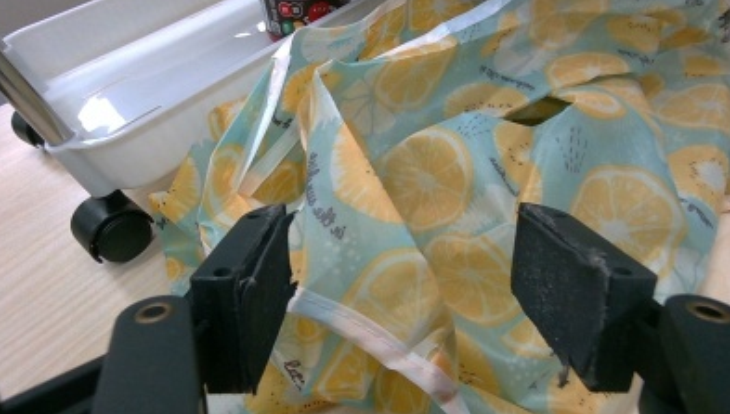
Seen from the camera, the spot at pixel [729, 23] lies at a depth of 21 cm.
Of the spot at pixel [6, 366] and the spot at pixel [234, 361], the shallower in depth is the spot at pixel [234, 361].
The distance between the lens and the spot at pixel [452, 67] is 20 cm.
Ranking the spot at pixel [526, 357] and the spot at pixel [220, 99] by depth, the farther comes out as the spot at pixel [220, 99].
The photo places the spot at pixel [234, 60] at a depth of 31 cm.
The distance from the spot at pixel [234, 60] to the spot at pixel [526, 357] is 28 cm.
